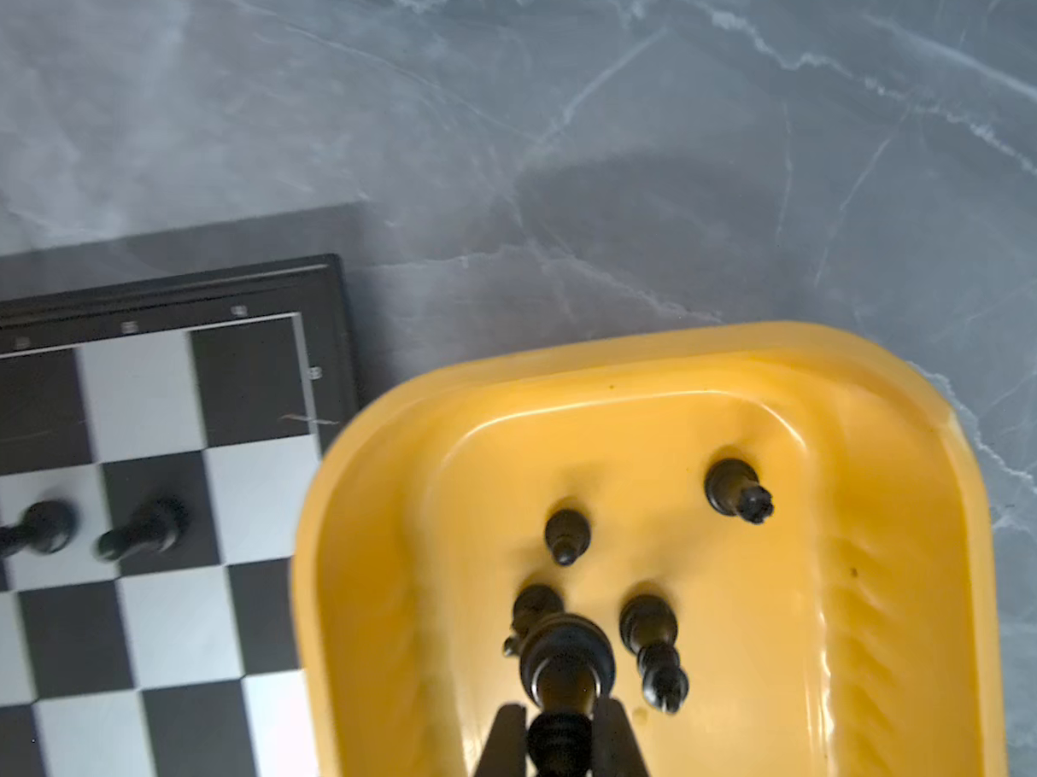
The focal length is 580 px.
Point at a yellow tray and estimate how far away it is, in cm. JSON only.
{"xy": [825, 762], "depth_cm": 20.1}
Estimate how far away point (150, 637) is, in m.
0.19
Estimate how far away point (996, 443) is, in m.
0.19
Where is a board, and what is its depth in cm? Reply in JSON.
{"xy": [39, 747], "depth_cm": 19.2}
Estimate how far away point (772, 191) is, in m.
0.19
